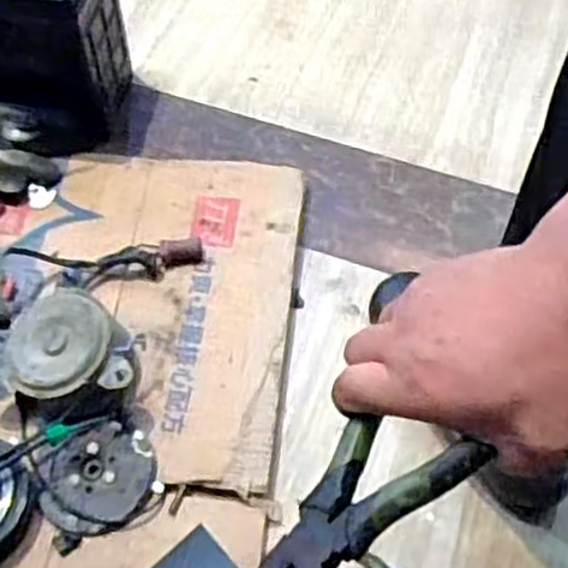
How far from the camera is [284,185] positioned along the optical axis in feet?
2.83

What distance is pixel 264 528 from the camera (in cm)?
68.9

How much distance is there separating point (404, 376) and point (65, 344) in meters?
0.41

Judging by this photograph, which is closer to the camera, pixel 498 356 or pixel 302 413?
pixel 498 356

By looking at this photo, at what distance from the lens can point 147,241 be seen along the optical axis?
84.2cm

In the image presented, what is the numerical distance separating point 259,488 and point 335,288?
0.23 m

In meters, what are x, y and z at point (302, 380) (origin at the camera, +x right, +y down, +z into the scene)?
(0.017, 0.092, 0.786)

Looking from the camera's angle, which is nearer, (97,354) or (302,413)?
(97,354)

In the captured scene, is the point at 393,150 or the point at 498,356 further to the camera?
the point at 393,150

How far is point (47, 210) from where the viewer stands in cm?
86.6

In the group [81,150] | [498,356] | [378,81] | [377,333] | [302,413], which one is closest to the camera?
[498,356]

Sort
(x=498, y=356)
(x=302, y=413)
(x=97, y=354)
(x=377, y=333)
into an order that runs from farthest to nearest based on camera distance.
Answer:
(x=302, y=413) → (x=97, y=354) → (x=377, y=333) → (x=498, y=356)

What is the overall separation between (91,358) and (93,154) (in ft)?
1.00

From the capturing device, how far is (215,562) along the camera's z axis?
340mm

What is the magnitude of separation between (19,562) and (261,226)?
1.271 feet

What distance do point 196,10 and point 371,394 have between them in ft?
2.64

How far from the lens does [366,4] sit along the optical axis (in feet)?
3.51

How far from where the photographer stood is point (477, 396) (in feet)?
1.14

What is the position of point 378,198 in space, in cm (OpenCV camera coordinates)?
(10.5, -9.4, 89.5)

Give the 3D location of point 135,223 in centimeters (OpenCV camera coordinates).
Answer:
(-15.8, -6.4, 85.4)

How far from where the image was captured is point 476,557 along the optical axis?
685 millimetres

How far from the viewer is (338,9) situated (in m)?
1.06
